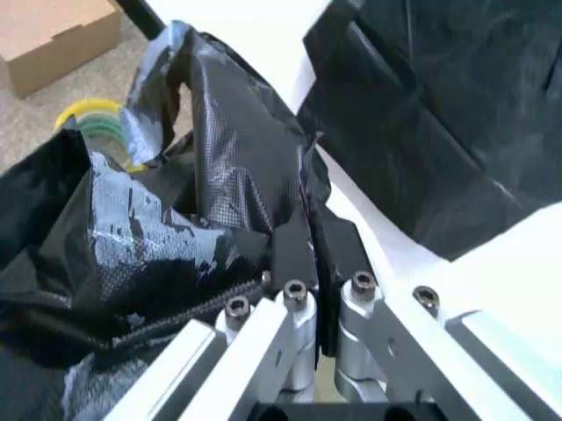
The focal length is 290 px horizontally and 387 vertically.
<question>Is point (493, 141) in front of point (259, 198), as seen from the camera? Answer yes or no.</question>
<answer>No.</answer>
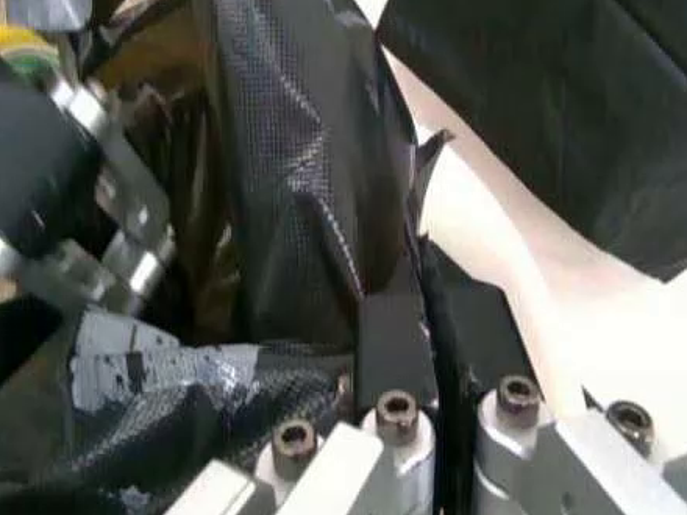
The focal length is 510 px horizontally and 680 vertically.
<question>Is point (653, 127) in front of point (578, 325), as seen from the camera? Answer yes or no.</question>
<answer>Yes.</answer>
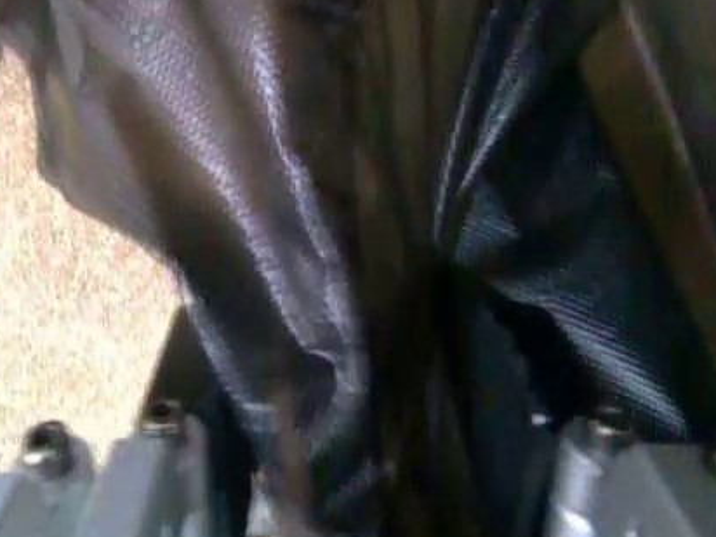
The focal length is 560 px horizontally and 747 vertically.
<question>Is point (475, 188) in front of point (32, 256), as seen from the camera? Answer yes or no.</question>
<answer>Yes.</answer>
